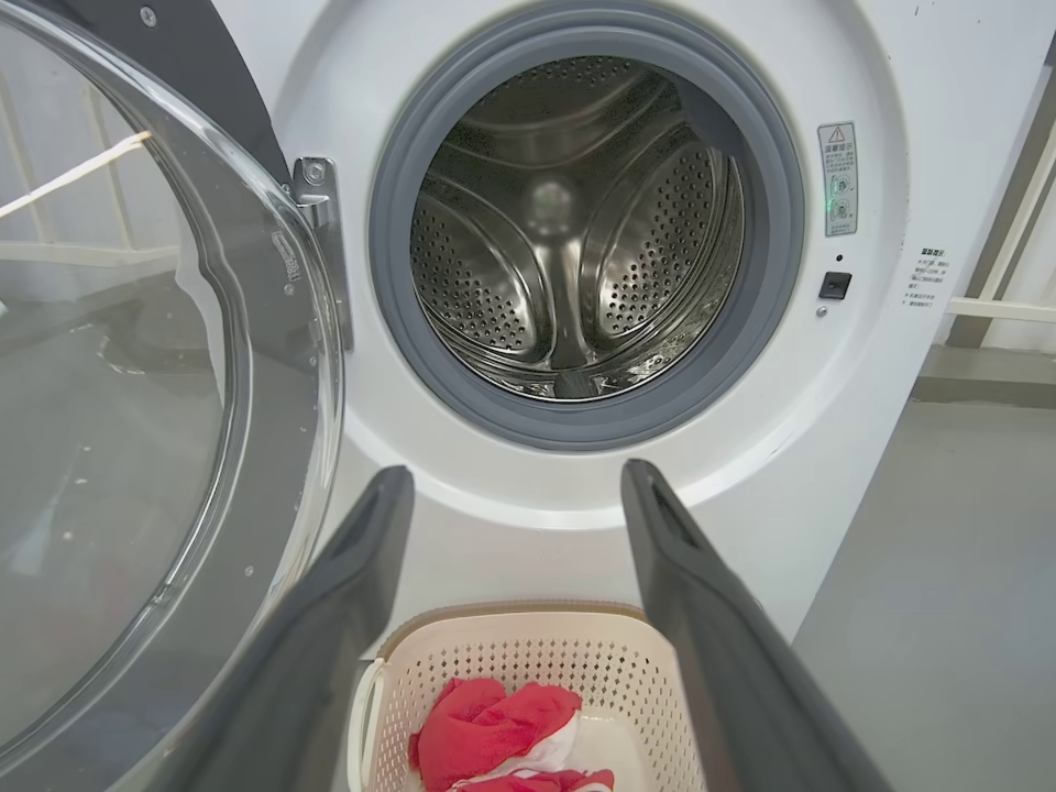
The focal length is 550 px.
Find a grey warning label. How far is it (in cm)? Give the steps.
Pixel: (837, 178)
Opposite edges: (835, 124), (844, 234)
Apparent size = √((844 - 835)² + (234 - 124)²) = 110 px
Actual size ≈ 7.8 cm
Distance from the camera = focal length × actual size / apparent size = 550 × 7.8 / 110 = 39.0 cm
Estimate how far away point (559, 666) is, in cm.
54.4
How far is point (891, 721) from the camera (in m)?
0.569
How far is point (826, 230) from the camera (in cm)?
39.8
